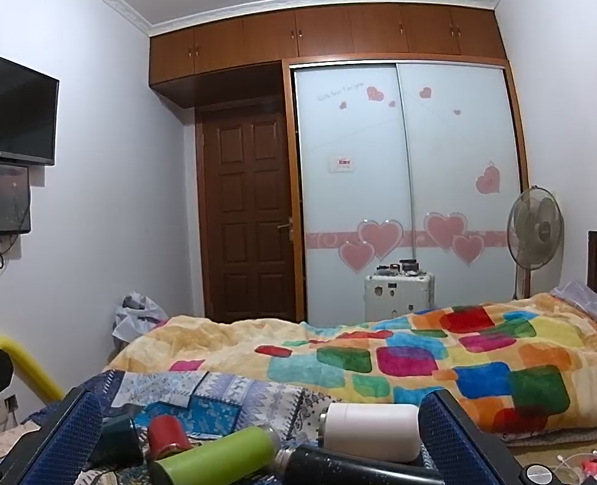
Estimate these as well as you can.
Operator: Now determine: the lime green cup or point (516, 227), which is farther from the camera?
Robot: point (516, 227)
Operator: Check whether the camera can see a dark green cup.
Robot: Yes
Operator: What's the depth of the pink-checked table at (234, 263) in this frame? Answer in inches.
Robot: Pink-checked table not visible
Operator: Give a pixel on the red cup, and its distance along the optical axis in inches.
Robot: (166, 434), 17.8 in
